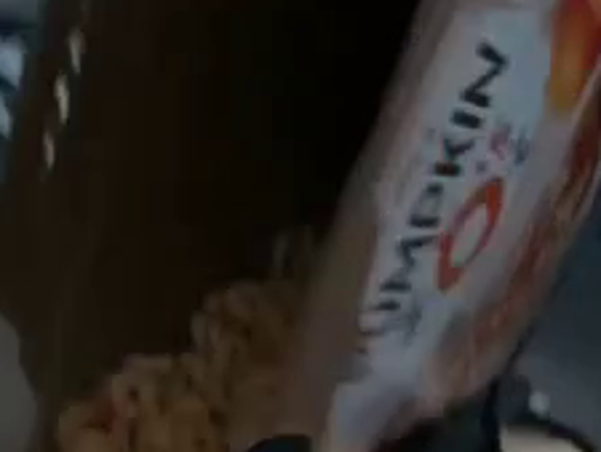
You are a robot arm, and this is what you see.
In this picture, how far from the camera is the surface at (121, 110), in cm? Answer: 18.5 cm
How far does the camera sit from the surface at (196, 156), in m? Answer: 0.193 m
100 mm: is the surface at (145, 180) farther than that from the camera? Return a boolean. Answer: True
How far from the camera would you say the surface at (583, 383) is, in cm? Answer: 259.6 cm
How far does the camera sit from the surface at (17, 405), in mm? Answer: 190 mm
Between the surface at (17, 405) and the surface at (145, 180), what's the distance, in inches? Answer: 2.2 in
